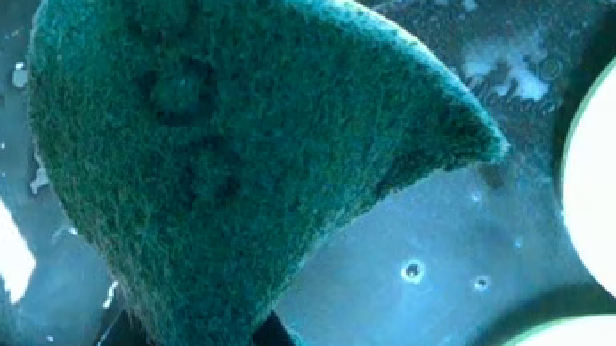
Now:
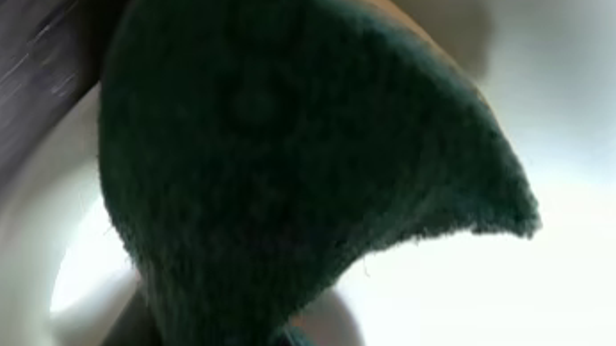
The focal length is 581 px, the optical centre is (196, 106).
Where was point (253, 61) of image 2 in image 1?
moved
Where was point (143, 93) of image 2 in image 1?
moved
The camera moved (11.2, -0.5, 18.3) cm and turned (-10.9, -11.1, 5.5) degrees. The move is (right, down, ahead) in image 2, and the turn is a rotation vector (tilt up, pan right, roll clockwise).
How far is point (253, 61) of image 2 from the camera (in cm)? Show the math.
Match in image 1: it moved, so can't triangulate
Depth by eye ≈ 6.6 cm
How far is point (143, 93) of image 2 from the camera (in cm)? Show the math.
Match in image 1: it moved, so can't triangulate
Depth by eye ≈ 7.1 cm
